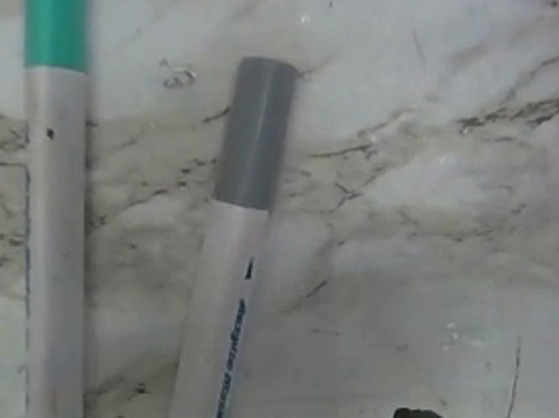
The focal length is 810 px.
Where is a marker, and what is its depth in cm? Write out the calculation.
Location: (264, 80)
Endpoints: (185, 321), (243, 333)
Size in the image = sqrt((243 - 185)**2 + (333 - 321)**2) = 59 px
True size ~ 1.3 cm
Depth = focal length * true size / size in the image = 810 * 1.3 / 59 = 17.8 cm
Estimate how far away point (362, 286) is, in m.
0.182
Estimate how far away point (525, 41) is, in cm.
17.1
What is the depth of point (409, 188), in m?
0.178
